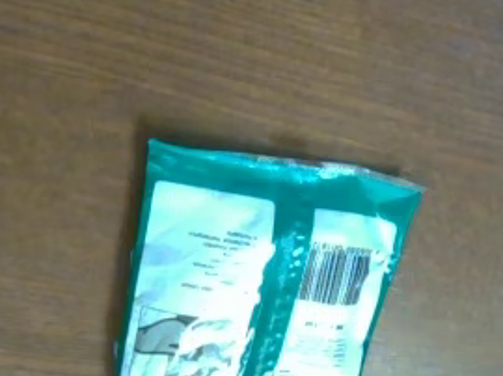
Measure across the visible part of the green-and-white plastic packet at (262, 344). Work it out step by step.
Actual size: about 12.6 cm
Edges: (126, 321), (361, 362)
Size in pixels = sqrt((361 - 126)^2 + (362 - 321)^2) = 239 px
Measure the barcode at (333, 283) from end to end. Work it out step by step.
Actual size: about 3.0 cm
Edges: (331, 304), (339, 247)
Size in pixels = sqrt((339 - 331)^2 + (304 - 247)^2) = 58 px
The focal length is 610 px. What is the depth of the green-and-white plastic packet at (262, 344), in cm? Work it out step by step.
Distance from the camera = focal length * actual size / size in pixels = 610 * 12.6 / 239 = 32.2 cm
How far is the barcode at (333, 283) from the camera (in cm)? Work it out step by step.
Distance from the camera = focal length * actual size / size in pixels = 610 * 3.0 / 58 = 31.6 cm
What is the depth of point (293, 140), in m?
0.309
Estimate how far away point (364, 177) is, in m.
0.306
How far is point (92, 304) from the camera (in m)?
0.310
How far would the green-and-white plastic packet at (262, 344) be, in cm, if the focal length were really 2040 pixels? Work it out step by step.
Distance from the camera = focal length * actual size / size in pixels = 2040 * 12.6 / 239 = 107.5 cm
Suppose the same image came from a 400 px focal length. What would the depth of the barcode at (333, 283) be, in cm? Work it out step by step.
Distance from the camera = focal length * actual size / size in pixels = 400 * 3.0 / 58 = 20.7 cm
